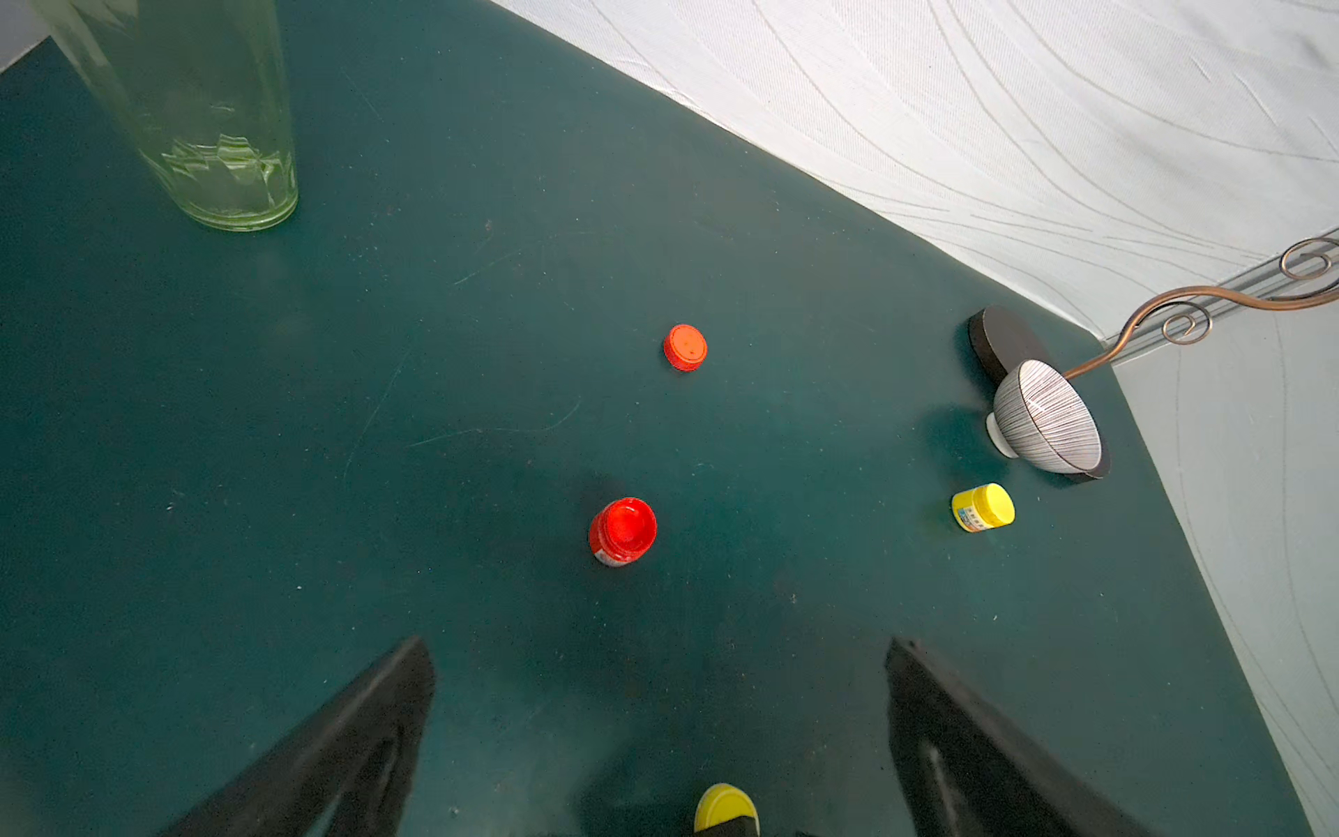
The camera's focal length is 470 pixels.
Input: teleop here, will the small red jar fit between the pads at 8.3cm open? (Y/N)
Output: Y.
